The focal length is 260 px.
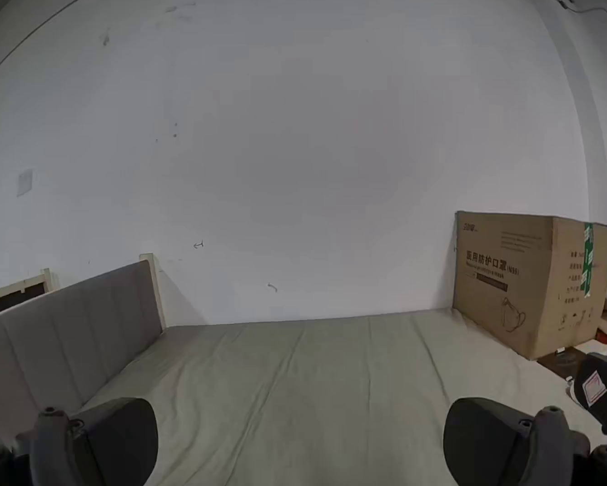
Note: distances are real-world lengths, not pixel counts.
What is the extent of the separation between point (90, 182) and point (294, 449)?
61.24 inches

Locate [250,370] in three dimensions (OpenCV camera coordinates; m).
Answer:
(-0.174, 0.408, 0.751)

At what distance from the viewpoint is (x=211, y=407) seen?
1.850ft

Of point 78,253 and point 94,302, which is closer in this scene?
point 94,302

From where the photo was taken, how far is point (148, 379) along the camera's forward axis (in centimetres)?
67.3

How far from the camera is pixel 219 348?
0.913m

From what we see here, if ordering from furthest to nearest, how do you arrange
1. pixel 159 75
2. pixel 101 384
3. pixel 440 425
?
pixel 159 75 → pixel 101 384 → pixel 440 425

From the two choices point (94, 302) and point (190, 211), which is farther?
point (190, 211)

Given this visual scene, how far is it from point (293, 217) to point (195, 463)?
3.240ft

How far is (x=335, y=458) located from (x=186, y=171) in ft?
4.022

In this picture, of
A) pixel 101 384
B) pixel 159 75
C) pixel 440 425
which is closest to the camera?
pixel 440 425

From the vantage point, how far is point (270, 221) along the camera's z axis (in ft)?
3.798

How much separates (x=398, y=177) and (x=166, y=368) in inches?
49.40

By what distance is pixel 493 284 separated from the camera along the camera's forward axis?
879mm

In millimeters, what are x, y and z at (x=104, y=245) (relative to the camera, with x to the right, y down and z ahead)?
(-1069, -24, 1129)

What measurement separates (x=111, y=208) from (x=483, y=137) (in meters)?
1.994

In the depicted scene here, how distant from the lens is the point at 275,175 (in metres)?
1.138

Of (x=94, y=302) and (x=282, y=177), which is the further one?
(x=282, y=177)

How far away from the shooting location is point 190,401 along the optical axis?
579 millimetres

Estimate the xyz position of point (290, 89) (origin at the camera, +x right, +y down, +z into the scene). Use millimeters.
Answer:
(-60, -729, 1096)

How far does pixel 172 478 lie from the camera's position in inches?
12.47

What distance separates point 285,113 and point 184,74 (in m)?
0.582

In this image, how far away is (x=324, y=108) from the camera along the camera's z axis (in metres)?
1.111
